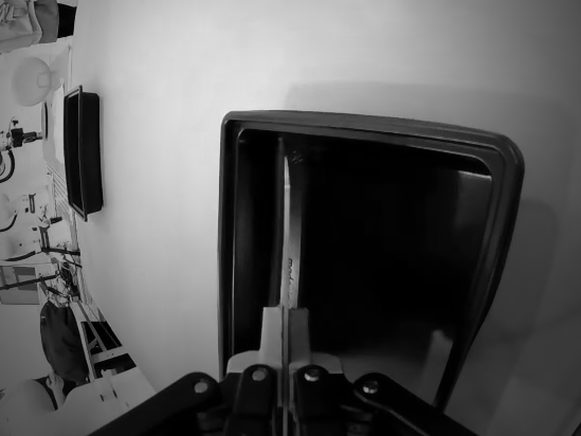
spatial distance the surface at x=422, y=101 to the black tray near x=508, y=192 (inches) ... 2
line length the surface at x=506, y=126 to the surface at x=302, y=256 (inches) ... 5
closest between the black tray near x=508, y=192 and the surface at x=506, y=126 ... black tray near x=508, y=192
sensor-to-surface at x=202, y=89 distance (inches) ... 10
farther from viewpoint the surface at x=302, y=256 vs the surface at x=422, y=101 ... surface at x=302, y=256
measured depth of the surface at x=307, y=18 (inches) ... 7
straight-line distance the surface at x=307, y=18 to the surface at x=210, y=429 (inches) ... 7
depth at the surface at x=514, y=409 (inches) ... 5
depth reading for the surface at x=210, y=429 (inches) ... 4
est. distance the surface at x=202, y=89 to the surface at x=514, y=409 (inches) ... 10
